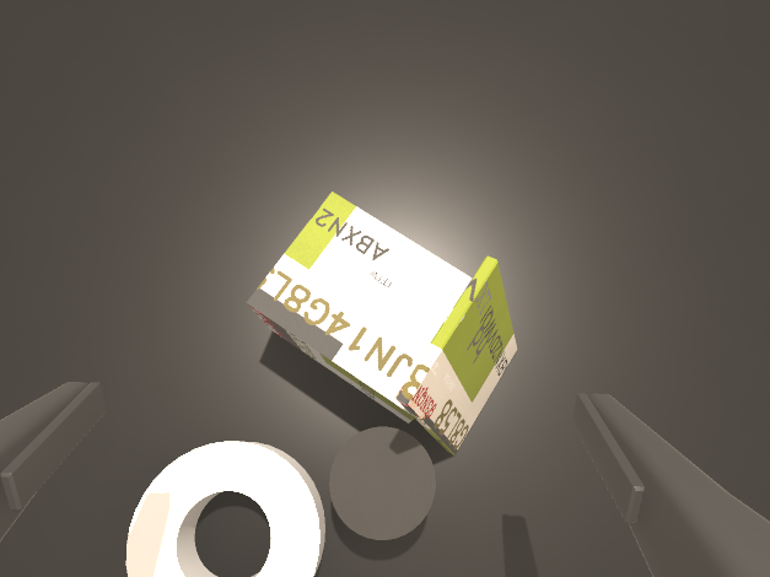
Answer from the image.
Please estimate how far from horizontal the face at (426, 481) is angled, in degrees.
Approx. 0 degrees

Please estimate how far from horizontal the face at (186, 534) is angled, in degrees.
Approx. 90 degrees

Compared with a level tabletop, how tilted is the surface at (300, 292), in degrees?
Approx. 0 degrees

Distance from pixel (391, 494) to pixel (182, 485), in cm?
Approx. 7.3cm

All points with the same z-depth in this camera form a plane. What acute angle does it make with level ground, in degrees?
Approx. 16 degrees

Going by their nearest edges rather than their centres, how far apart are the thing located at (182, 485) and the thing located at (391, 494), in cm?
Approx. 0.7cm

